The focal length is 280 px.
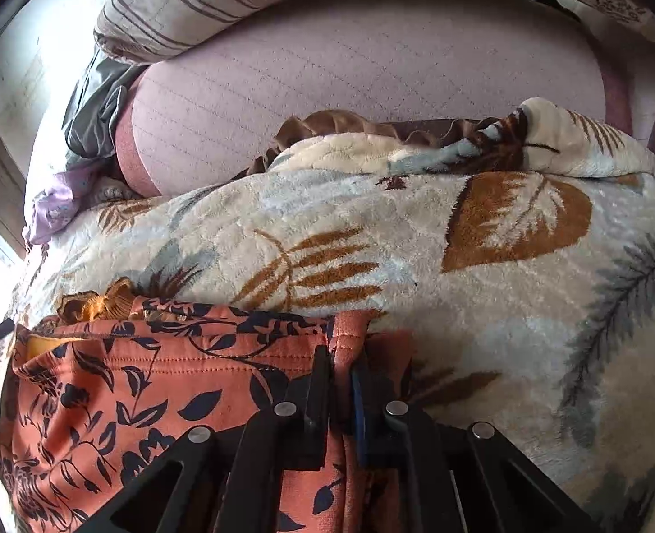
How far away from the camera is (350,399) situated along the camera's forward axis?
0.089m

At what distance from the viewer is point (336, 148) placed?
0.246 metres

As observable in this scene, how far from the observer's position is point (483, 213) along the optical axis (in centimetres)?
18.4

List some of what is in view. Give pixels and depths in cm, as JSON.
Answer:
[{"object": "cloth", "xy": [152, 397], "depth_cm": 11.5}]

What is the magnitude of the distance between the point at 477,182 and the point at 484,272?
85 millimetres

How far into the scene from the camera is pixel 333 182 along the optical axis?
0.241 meters

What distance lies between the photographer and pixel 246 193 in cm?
26.0

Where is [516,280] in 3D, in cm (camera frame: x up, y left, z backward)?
(-0.7, -11.9, -14.6)

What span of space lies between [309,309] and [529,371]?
13.3 centimetres

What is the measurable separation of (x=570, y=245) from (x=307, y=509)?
0.752 feet

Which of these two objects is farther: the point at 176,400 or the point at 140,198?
the point at 140,198

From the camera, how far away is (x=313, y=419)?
0.070 metres

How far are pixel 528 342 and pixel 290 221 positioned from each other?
18.5 centimetres

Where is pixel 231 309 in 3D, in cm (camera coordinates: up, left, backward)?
(-2.5, 5.7, -15.7)

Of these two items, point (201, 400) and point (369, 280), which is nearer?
point (201, 400)

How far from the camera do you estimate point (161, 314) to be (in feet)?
0.560

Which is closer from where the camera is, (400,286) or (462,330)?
(462,330)

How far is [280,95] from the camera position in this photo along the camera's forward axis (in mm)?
252
